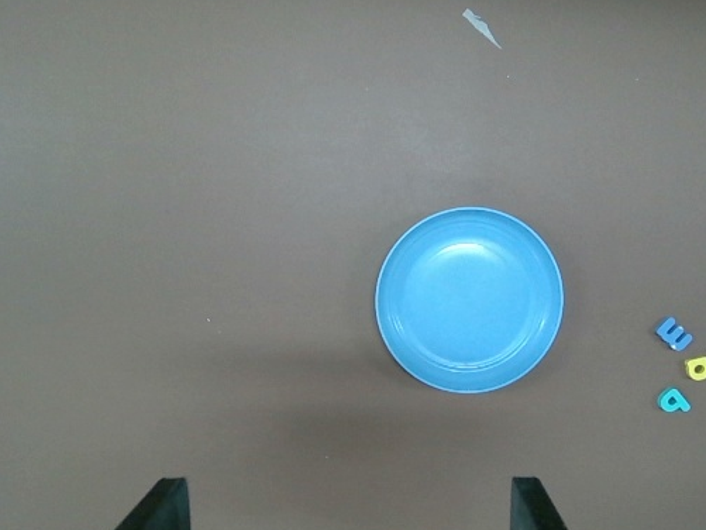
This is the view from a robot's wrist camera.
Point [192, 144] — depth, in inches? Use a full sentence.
The range from the camera to point [192, 144] is 23.7 in.
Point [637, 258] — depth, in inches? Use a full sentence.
The range from the camera to point [637, 258] is 22.7 in.
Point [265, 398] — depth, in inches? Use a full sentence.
The range from the camera to point [265, 398] is 24.0 in.
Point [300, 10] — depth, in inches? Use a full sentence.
The range from the camera to point [300, 10] is 23.1 in.
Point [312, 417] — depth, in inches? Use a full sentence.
The range from the camera to point [312, 417] is 23.9 in.
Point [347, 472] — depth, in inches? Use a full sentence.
The range from the camera to point [347, 472] is 23.9 in.
